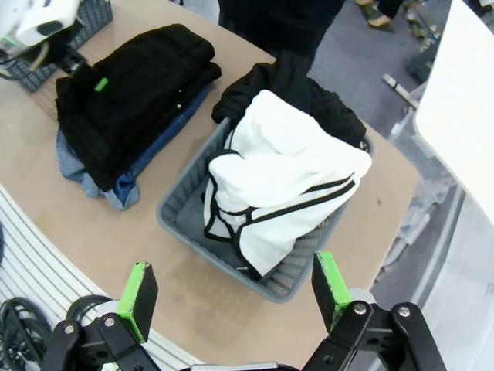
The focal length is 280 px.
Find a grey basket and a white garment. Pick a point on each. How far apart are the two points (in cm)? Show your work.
Grey basket: at (282, 285), depth ≈ 41.1 cm
White garment: at (279, 154), depth ≈ 40.6 cm
Difference across the image ≈ 19.7 cm
Depth difference = 41.1 - 40.6 = 0.5 cm
Straight-line distance = √(difference across the image² + depth difference²) = √(19.7² + 0.5²) = 19.7 cm
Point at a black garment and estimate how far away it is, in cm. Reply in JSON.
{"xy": [158, 71], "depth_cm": 46.9}
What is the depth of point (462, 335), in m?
0.975
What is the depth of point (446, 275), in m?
1.373
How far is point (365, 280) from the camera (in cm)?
51.4
